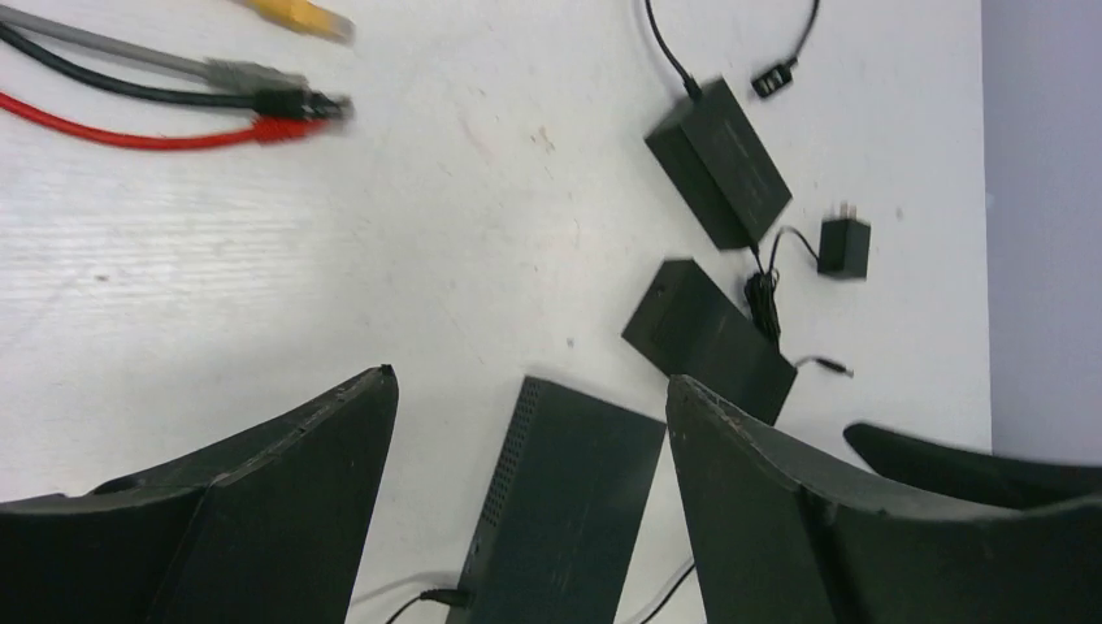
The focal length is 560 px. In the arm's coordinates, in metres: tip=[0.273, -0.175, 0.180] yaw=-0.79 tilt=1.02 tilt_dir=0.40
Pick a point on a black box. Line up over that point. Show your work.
Black box: at (706, 146)
Spot straight below the gripper: (371, 357)
Offset right in the image ~ 0.202 m
Offset up in the image ~ 0.137 m
Image right, in the arm's axes = (cos(yaw), sin(yaw)) = (cos(-0.79), sin(-0.79)) = (0.704, -0.710)
Image up, in the arm's axes = (-sin(yaw), cos(yaw)) = (0.710, 0.704)
Move = offset right * image right + offset up * image up = 0.202 * (0.704, -0.710) + 0.137 * (0.710, 0.704) = (0.239, -0.047) m
New position = tip + move = (0.273, -0.175) + (0.239, -0.047) = (0.512, -0.222) m
Distance to move = sqrt(0.239**2 + (-0.047)**2) = 0.244 m
Already lined up (within 0.02 m)? 0.244 >= 0.02, so no
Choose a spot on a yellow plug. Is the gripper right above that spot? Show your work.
Yellow plug: at (334, 26)
Spot straight below the gripper: (371, 357)
Offset right in the image ~ -0.024 m
Offset up in the image ~ 0.169 m
Image right, in the arm's axes = (cos(yaw), sin(yaw)) = (cos(-0.79), sin(-0.79)) = (0.704, -0.710)
Image up, in the arm's axes = (-sin(yaw), cos(yaw)) = (0.710, 0.704)
Move = offset right * image right + offset up * image up = -0.024 * (0.704, -0.710) + 0.169 * (0.710, 0.704) = (0.103, 0.136) m
New position = tip + move = (0.273, -0.175) + (0.103, 0.136) = (0.376, -0.039) m
Distance to move = sqrt(0.103**2 + 0.136**2) = 0.171 m
Lined up (within 0.02 m)? 0.171 >= 0.02, so no
